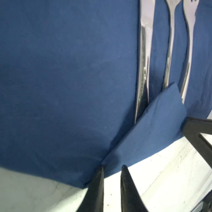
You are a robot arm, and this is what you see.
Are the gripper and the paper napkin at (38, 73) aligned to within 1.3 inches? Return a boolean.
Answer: false
